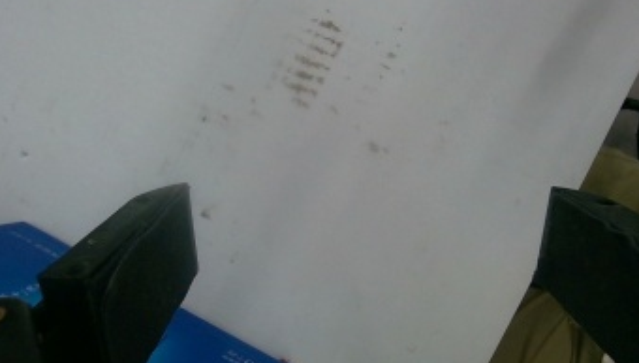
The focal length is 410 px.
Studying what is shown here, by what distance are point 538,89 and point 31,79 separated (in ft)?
1.344

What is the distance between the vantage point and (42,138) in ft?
1.084

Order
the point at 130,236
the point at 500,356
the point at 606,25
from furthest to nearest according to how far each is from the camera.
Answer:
the point at 500,356 > the point at 606,25 > the point at 130,236

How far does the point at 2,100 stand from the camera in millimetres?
331

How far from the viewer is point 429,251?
32.5 centimetres

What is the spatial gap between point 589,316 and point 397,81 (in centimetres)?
26.7

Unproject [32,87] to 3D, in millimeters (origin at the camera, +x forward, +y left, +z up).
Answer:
(330, 232, 76)

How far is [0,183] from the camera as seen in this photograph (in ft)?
1.086

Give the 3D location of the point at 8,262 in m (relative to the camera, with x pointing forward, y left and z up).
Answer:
(0.265, 0.201, -0.052)

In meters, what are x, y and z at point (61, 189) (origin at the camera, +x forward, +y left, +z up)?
(0.330, 0.208, -0.006)

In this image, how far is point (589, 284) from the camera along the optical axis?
0.080m

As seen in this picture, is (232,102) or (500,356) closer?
(232,102)

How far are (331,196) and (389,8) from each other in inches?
6.23

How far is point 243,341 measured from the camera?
0.327 m

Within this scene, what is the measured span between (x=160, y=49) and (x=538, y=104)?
0.307 metres

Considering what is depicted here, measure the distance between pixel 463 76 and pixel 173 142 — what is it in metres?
0.238

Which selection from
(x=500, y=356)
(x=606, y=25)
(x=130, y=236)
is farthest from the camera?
(x=500, y=356)

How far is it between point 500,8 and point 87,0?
1.097 feet

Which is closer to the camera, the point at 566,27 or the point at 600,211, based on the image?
the point at 600,211

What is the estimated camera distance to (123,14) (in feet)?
1.077

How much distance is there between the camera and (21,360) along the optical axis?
53mm

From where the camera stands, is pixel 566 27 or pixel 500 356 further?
pixel 500 356

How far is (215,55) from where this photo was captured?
1.074ft
